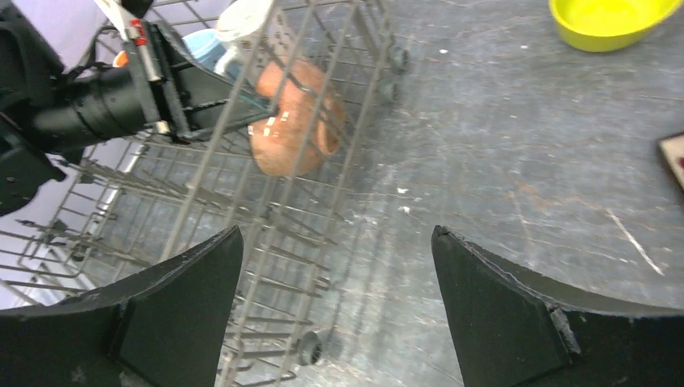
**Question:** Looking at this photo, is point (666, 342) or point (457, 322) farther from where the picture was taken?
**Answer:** The more distant is point (457, 322).

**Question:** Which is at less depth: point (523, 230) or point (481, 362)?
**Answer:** Point (481, 362) is the nearer one.

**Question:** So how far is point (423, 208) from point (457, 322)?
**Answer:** Around 0.302 m.

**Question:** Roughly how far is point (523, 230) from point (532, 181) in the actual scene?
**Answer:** That's roughly 0.056 m.

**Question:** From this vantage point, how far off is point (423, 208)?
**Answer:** 0.414 m or so.

